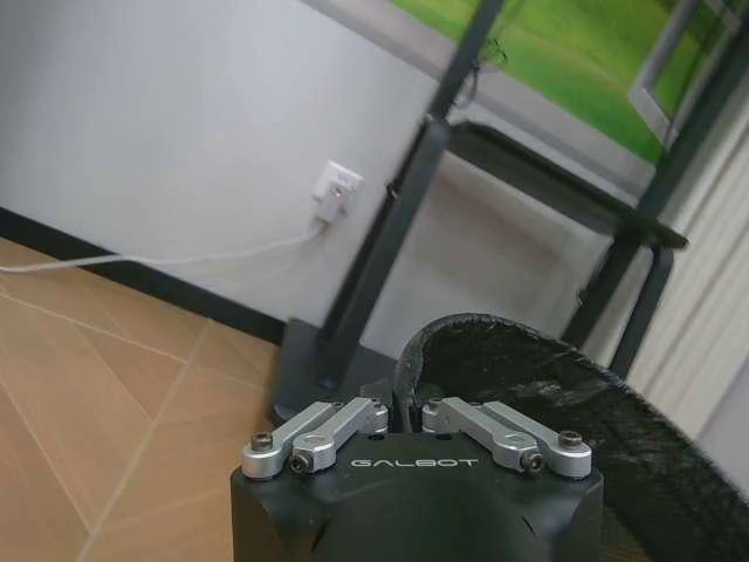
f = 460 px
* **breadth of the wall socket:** 87mm
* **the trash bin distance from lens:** 266mm
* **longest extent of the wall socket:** 125mm
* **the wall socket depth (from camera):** 992mm
